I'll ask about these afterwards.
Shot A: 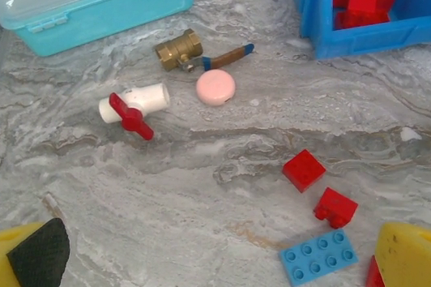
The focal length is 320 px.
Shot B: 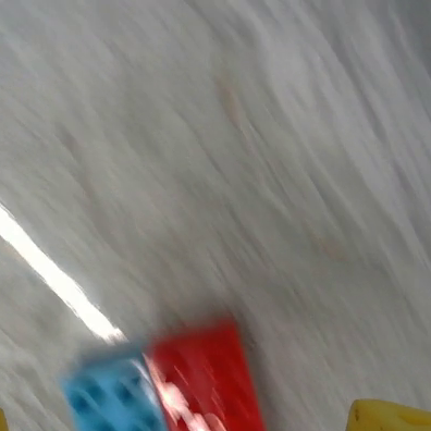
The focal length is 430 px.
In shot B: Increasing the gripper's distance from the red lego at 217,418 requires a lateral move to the left.
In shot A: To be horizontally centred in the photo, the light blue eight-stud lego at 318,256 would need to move left.
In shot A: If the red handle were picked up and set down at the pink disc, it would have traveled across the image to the right.
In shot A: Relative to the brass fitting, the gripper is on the right.
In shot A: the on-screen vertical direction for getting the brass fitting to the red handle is down
